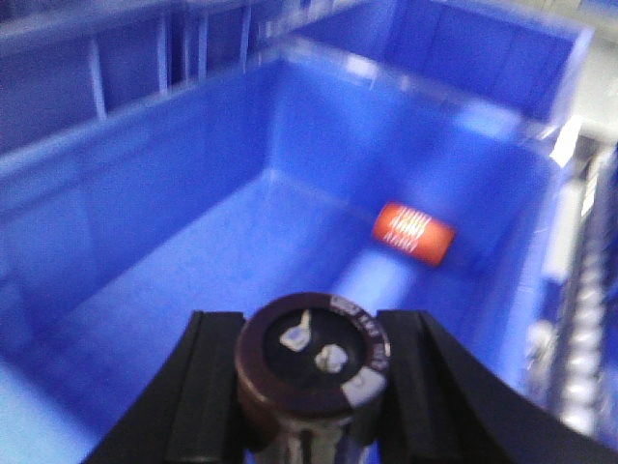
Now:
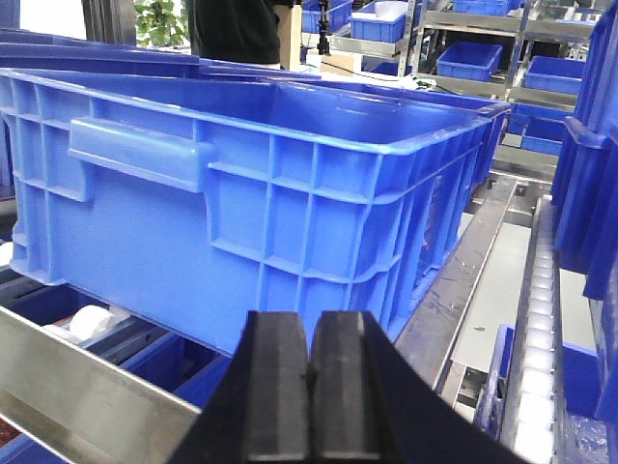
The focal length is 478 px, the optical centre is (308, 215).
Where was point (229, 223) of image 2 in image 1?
out of view
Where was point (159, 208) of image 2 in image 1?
out of view
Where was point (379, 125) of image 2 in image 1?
[432, 139]
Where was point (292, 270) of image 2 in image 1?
out of view
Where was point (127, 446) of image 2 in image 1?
out of view
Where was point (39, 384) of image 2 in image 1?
out of view
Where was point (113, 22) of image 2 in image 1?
out of view
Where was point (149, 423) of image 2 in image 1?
out of view
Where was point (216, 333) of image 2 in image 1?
out of view
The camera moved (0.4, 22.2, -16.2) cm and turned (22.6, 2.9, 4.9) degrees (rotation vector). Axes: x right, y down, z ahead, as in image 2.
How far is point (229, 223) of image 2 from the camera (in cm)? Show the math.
In image 1: out of view, so can't triangulate
Depth ≈ 29.0 cm
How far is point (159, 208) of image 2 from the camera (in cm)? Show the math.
In image 1: out of view, so can't triangulate
Depth ≈ 31.7 cm
